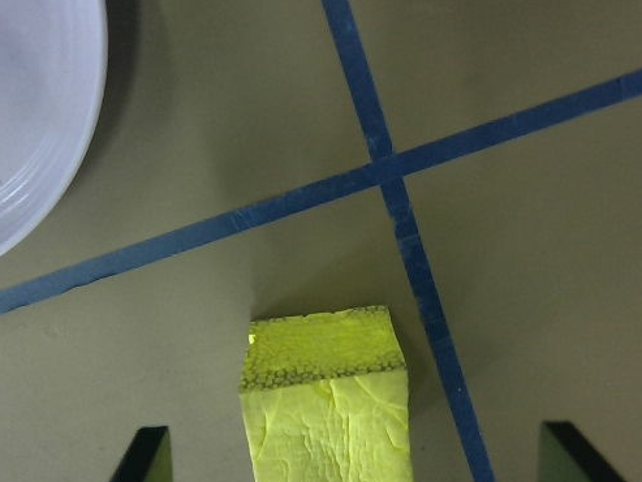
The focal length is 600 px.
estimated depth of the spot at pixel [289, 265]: 25.4 centimeters.
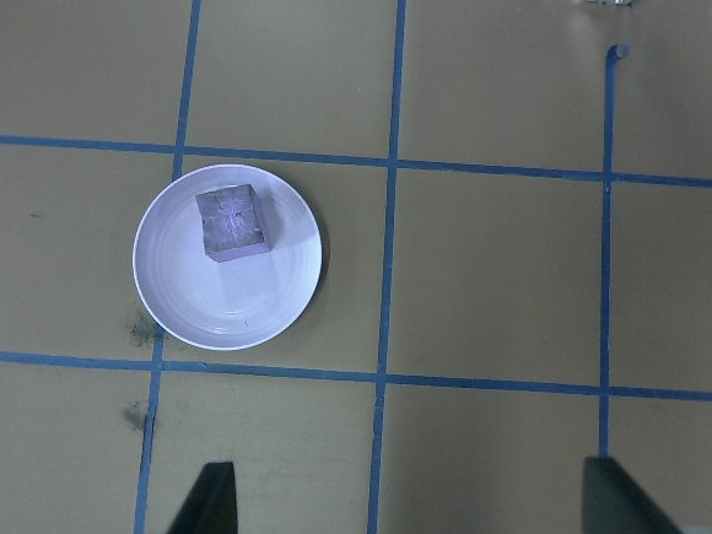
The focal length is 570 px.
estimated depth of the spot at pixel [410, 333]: 61.8 centimeters.
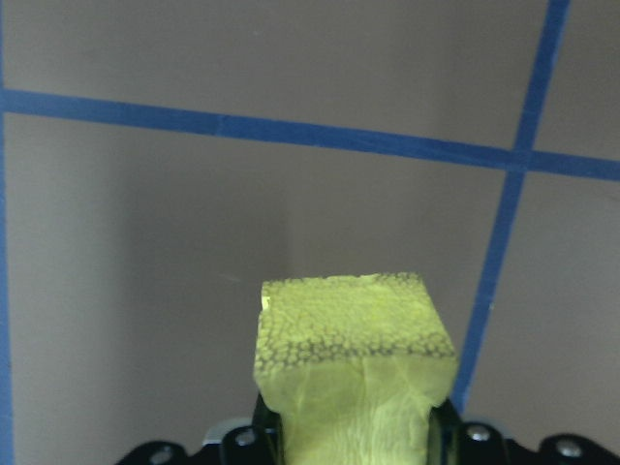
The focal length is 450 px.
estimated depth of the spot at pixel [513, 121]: 21.1 centimeters.
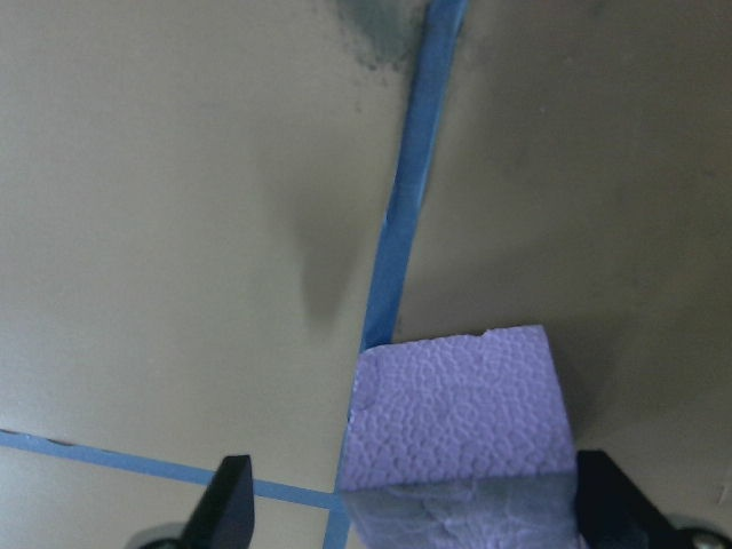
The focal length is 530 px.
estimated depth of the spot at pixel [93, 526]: 24.3 centimeters.
